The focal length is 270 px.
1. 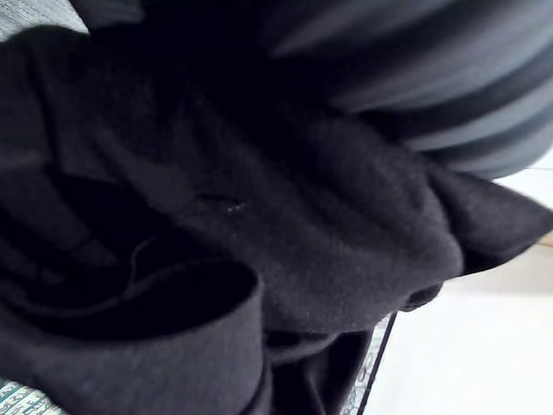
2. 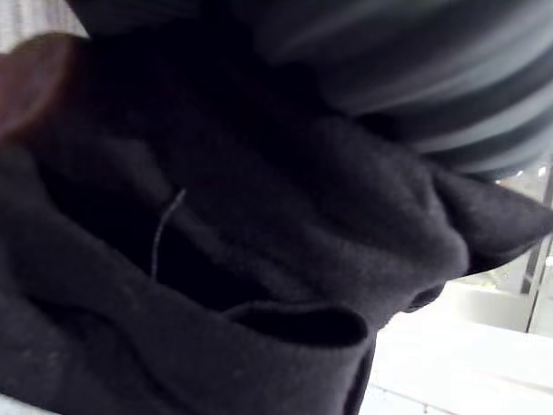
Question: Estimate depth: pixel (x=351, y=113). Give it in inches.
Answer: 2.7 inches

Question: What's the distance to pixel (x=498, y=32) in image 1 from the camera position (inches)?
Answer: 2.1 inches

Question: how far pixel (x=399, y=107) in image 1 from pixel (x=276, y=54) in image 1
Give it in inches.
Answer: 1.3 inches

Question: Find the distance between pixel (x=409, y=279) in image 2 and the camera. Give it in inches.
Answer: 2.6 inches

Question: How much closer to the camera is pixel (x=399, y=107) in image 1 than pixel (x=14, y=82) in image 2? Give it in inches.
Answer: 0.8 inches

